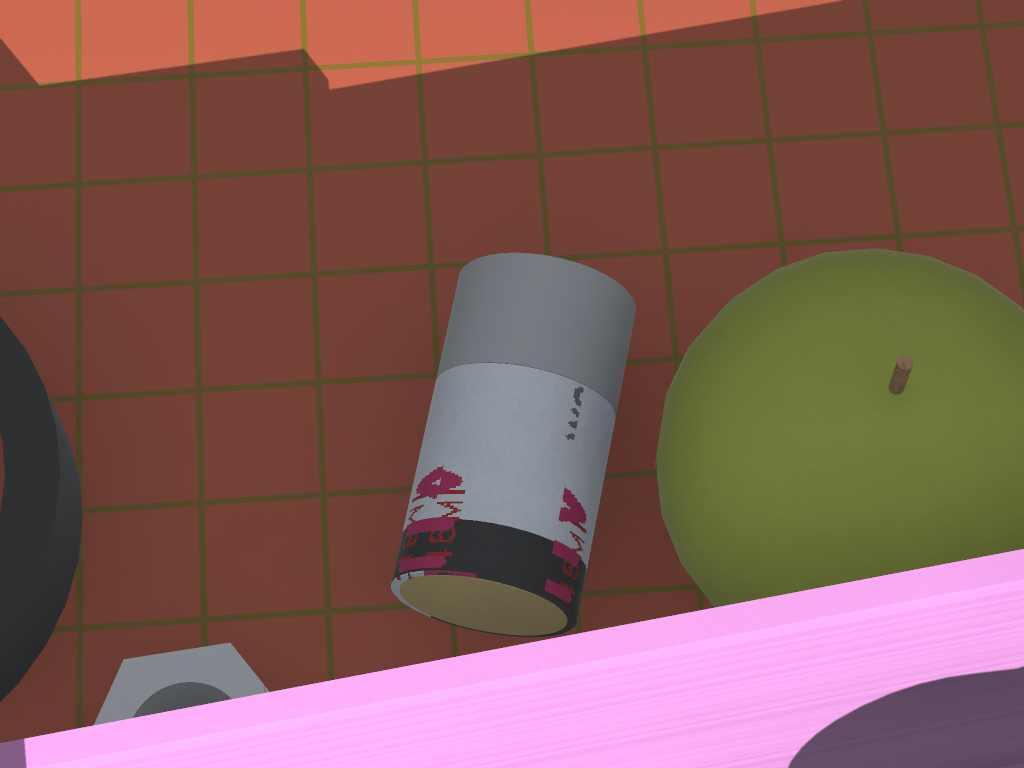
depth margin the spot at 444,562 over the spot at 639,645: 0.10 meters
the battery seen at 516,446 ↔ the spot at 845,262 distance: 0.06 meters
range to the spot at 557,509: 0.43 meters
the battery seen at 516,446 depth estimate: 0.43 meters
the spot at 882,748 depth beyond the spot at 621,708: 0.06 meters
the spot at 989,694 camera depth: 0.39 meters
